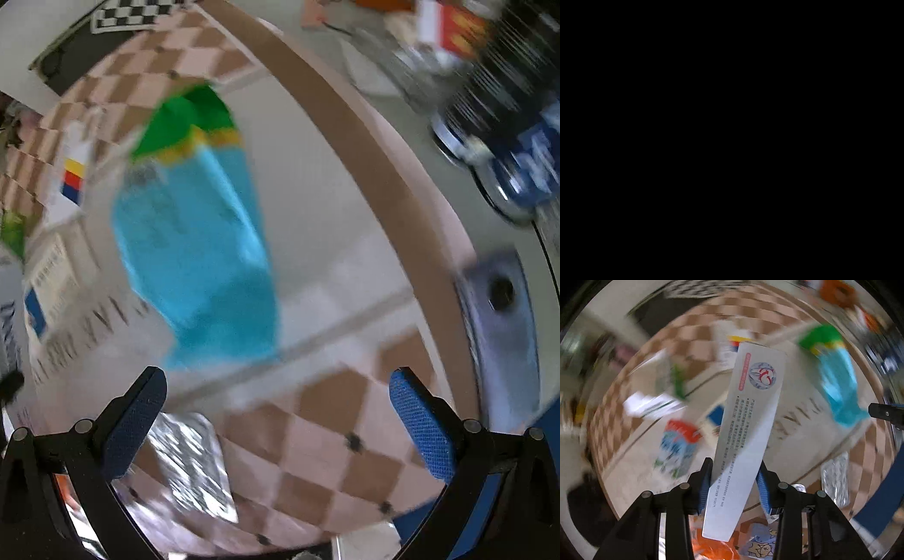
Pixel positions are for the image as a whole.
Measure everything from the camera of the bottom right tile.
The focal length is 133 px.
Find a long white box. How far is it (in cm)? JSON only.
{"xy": [749, 418], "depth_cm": 9.4}
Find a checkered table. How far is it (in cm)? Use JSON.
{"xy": [650, 351], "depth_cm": 28.3}
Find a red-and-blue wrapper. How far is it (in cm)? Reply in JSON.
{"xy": [679, 439], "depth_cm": 21.6}
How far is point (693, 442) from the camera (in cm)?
22.5
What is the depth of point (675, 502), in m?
0.062
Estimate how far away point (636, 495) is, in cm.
25.3
